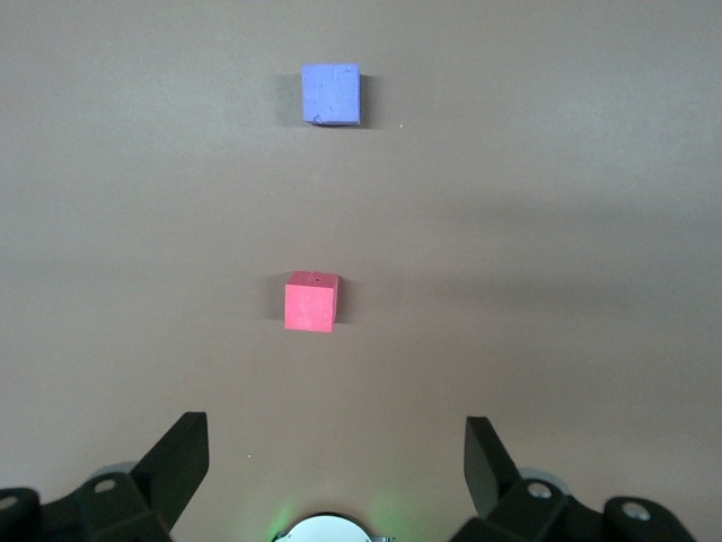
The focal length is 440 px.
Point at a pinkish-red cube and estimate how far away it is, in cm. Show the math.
Pixel: (310, 300)
Opposite edges: (308, 331), (313, 272)
Span in the image = √((313 - 308)² + (331 - 272)²) = 59 px
Real span ≈ 7.9 cm
Distance = focal length × real span / span in the image = 440 × 7.9 / 59 = 58.9 cm
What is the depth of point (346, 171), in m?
0.553
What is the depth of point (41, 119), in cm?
54.5
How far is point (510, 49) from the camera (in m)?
0.511
